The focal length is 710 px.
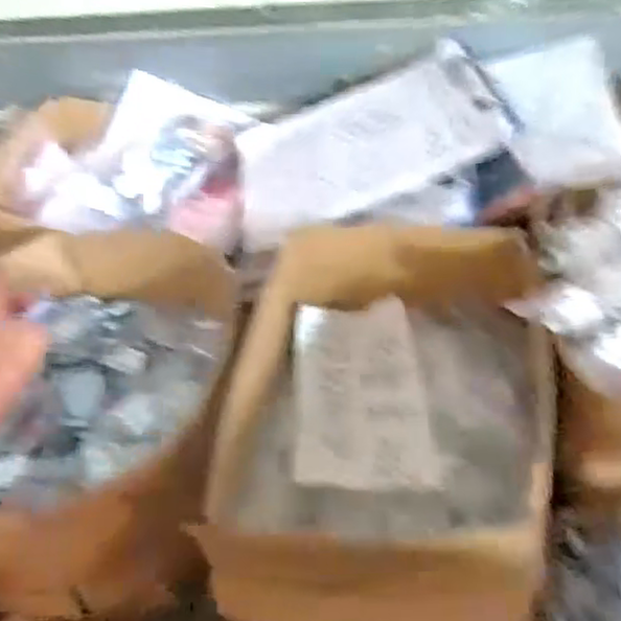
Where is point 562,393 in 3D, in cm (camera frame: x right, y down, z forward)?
(19.3, 6.2, 54.2)

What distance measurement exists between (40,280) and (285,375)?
11.58 inches

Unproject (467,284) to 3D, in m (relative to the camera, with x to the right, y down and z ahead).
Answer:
(0.158, -0.027, 0.704)

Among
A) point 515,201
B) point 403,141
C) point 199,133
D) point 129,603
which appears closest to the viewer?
point 129,603

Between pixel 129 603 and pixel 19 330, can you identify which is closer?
pixel 19 330

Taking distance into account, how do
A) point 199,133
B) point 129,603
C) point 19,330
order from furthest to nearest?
point 199,133 → point 129,603 → point 19,330

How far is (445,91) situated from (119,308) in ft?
1.42

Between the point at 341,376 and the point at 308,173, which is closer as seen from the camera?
the point at 341,376

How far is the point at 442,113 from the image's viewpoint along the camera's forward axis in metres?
0.74

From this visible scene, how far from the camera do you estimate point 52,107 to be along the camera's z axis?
0.99 metres

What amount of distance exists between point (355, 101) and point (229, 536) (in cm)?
52.0

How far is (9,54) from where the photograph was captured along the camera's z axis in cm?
112.8

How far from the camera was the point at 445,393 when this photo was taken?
0.68 metres

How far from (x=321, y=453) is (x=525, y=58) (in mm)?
525

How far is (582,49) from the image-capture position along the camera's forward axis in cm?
79.7

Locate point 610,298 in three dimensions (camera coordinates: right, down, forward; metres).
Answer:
(0.237, -0.010, 0.556)

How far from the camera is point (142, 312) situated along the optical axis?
30.75 inches

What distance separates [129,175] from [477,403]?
0.55 m

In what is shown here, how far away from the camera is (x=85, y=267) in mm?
764

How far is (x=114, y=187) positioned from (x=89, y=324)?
26.6cm

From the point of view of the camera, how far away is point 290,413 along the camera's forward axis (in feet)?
2.25

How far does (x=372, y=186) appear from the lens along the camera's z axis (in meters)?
0.73

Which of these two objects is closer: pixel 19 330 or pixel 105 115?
pixel 19 330
